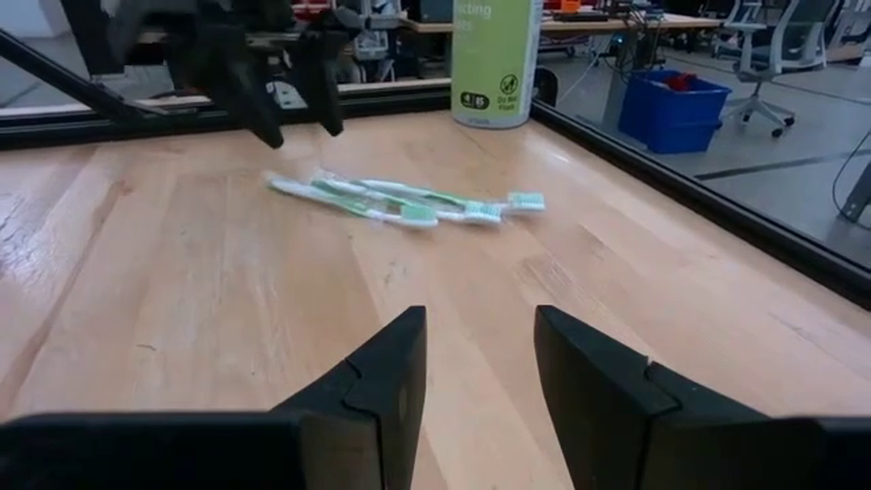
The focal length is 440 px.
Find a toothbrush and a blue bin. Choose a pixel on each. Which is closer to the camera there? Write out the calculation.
Toothbrush: at (415, 217), depth ≈ 36.9 cm
Blue bin: at (670, 117), depth ≈ 249.8 cm
Comparison: 36.9 < 249.8
Closer: toothbrush
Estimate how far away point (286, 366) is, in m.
0.239
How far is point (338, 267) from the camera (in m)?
0.315
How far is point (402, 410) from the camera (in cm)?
7.1
